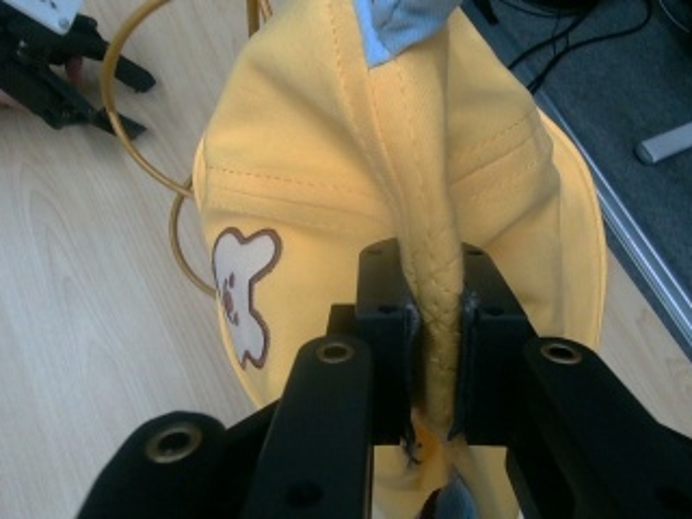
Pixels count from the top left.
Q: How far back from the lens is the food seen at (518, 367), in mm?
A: No food in view, so I can't say.
